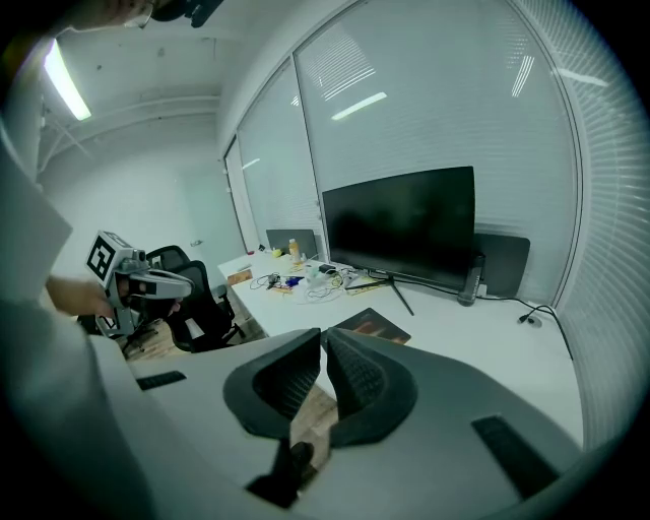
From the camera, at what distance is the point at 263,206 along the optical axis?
156.7cm

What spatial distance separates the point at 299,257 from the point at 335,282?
468 millimetres

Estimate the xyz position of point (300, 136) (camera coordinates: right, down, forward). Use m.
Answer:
(-0.166, -0.811, 0.883)

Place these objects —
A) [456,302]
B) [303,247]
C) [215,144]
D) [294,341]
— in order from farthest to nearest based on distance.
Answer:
[215,144]
[303,247]
[456,302]
[294,341]

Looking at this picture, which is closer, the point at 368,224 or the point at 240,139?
the point at 368,224

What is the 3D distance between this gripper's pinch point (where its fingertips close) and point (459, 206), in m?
0.48

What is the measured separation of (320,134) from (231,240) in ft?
8.27

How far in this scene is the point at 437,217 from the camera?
39.2cm

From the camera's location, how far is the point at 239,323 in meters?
1.76

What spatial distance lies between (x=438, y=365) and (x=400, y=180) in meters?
0.53

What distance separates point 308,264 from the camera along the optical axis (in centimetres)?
113.7

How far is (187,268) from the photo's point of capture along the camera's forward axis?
790 mm

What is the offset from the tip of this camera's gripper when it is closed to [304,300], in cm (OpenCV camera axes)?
(-8.9, 15.7, 60.0)

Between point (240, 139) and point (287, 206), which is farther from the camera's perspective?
point (240, 139)

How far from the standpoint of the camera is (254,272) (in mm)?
1166

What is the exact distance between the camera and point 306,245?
1.18 m

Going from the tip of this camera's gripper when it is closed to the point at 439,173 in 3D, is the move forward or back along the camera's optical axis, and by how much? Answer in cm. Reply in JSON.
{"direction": "forward", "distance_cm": 23.9}

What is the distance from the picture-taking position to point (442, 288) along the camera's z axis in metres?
0.56

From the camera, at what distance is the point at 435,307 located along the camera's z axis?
0.49 metres

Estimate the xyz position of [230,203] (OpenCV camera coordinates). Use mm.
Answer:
(-1727, -955, 2472)

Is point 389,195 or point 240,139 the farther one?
point 240,139

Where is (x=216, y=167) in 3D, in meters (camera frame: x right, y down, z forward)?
(-1.966, -1.623, 2.234)

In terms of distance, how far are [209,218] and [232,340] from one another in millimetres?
2084

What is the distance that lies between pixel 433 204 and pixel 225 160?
319.6cm

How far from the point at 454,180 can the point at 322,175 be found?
2.402 feet

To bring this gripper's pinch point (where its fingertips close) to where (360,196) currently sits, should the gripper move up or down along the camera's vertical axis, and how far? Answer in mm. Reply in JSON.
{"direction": "up", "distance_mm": 288}

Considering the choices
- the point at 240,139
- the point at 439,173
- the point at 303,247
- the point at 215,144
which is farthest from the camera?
the point at 215,144
